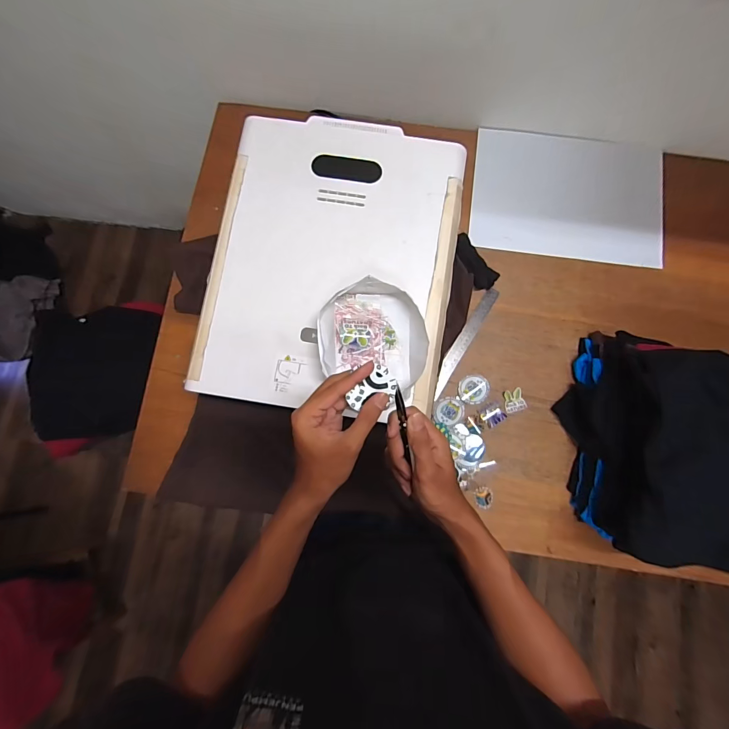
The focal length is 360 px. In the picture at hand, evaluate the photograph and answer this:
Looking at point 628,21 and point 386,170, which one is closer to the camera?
point 386,170

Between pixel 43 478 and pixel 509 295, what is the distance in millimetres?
1815

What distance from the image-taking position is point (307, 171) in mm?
632

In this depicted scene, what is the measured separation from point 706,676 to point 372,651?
71.57 inches

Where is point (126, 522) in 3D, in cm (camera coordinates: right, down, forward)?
(-96.2, 63.7, 145.7)

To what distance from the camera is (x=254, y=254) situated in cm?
60.9

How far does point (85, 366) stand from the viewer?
1.081m

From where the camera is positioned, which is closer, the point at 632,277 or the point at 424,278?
the point at 424,278

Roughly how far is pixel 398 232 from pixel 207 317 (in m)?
0.353

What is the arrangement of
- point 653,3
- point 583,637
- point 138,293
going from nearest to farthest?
point 653,3, point 583,637, point 138,293

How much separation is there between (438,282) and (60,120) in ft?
5.557

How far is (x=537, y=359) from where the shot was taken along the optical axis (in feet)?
2.468

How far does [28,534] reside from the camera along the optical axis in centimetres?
140.4

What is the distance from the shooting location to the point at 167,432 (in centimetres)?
76.0

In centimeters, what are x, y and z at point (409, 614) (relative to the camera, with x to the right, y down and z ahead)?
(5.1, 28.2, 40.7)

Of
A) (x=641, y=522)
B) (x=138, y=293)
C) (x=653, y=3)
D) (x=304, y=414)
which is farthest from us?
(x=138, y=293)

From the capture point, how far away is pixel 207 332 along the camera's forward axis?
1.964 ft

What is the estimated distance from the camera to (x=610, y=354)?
672 millimetres

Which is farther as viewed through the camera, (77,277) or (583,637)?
(77,277)

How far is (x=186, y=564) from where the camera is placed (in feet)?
4.785

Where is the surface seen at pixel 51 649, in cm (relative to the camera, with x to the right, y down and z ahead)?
(-87.9, 80.3, 101.3)

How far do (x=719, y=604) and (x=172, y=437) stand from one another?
200.7cm

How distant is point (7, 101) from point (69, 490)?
4.697ft
